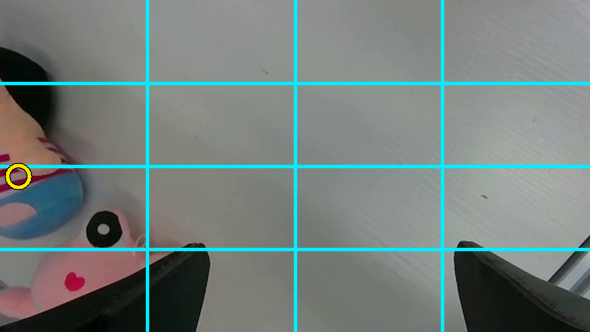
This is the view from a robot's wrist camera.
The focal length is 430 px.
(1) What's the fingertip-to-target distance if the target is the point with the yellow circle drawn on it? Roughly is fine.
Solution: roughly 318 mm
